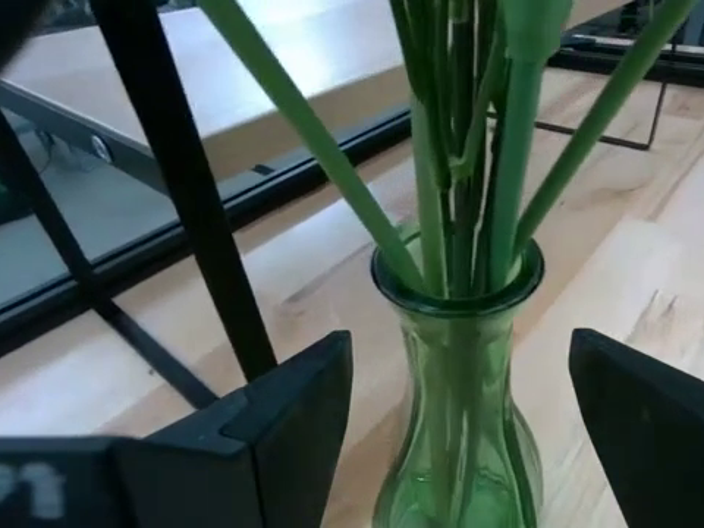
Would it be wrong to say the green stem at (x=635, y=56) is in the right half of the picture?
no
If this image were split down the middle into two tiles, which tile would lack the green stem at (x=635, y=56), right or left?
left
